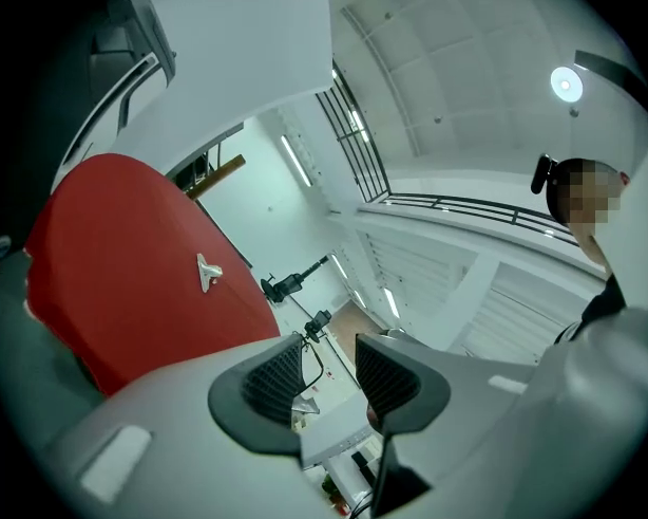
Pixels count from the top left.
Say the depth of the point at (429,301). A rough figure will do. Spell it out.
Two hundred eighty-five centimetres.
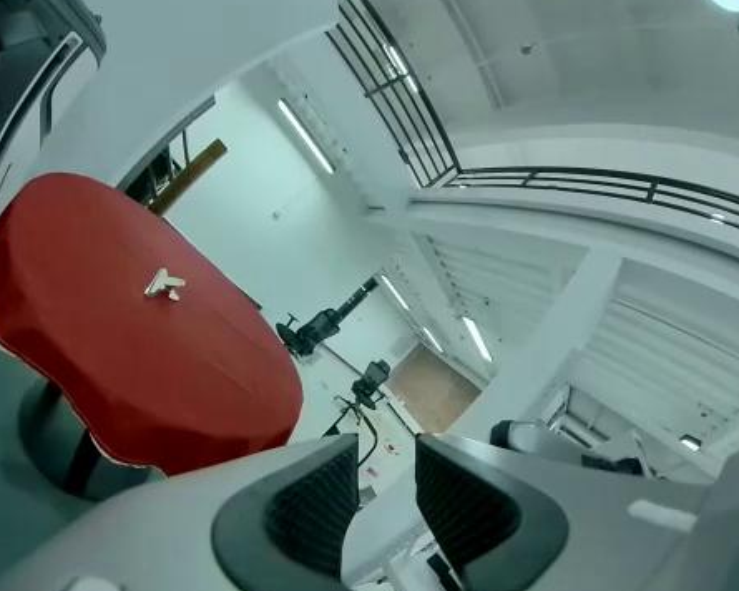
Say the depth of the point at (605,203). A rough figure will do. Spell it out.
One hundred thirty-three centimetres.
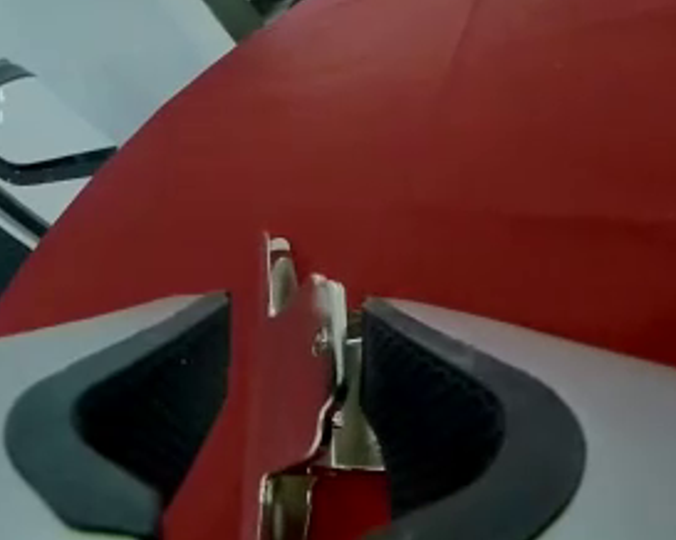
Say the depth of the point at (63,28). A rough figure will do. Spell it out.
Seventy-four centimetres.
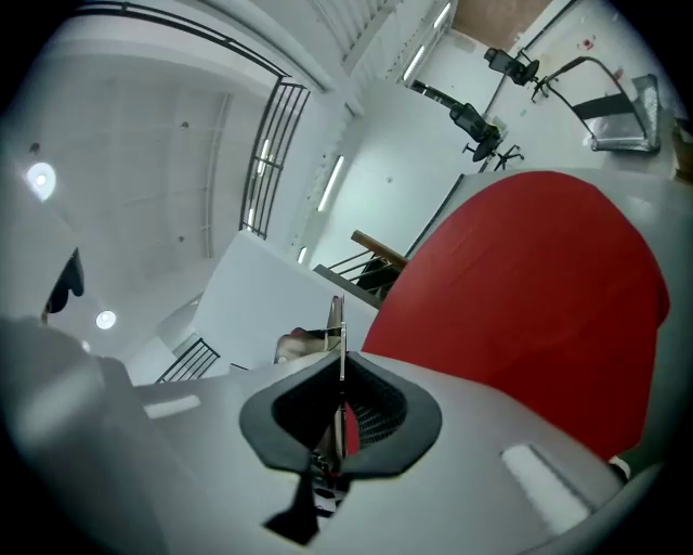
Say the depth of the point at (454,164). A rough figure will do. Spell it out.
Two hundred fifty-seven centimetres.
